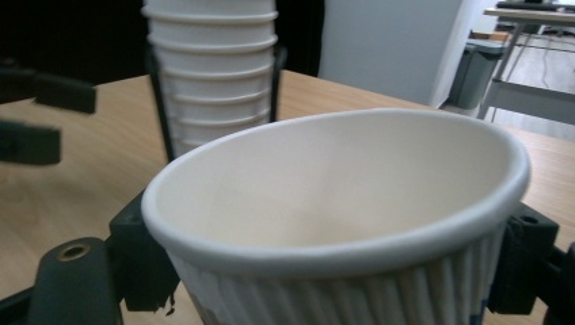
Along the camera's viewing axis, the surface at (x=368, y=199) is 9.1 cm out.
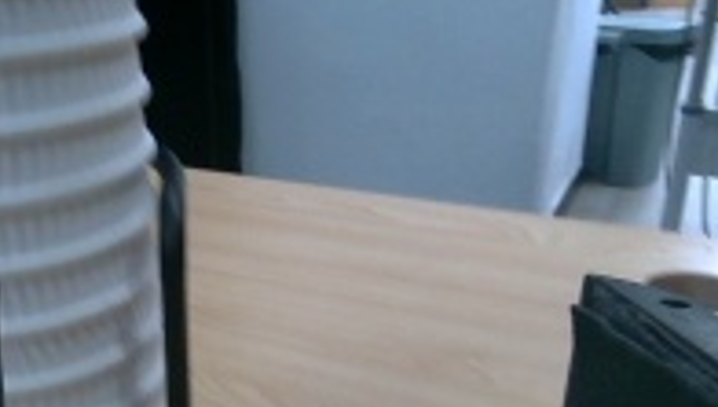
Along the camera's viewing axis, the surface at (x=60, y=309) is 17.0 cm out.
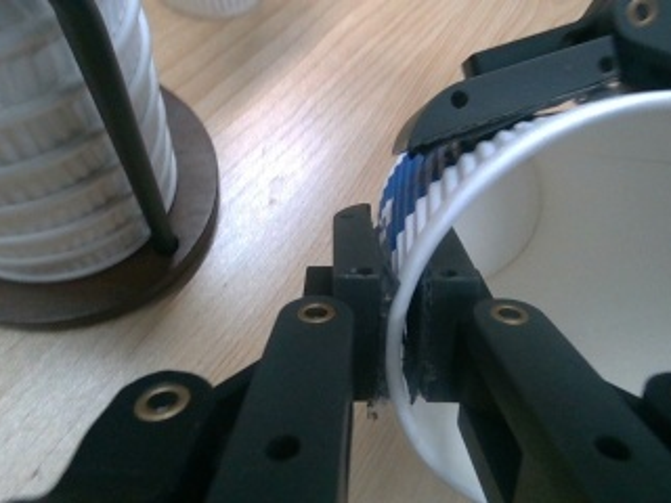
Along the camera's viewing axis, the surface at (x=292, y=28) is 23.1 cm out.
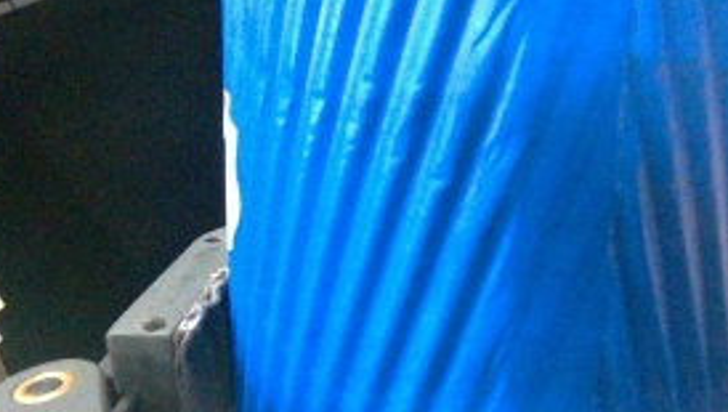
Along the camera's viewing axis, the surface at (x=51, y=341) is 102.5 cm out.
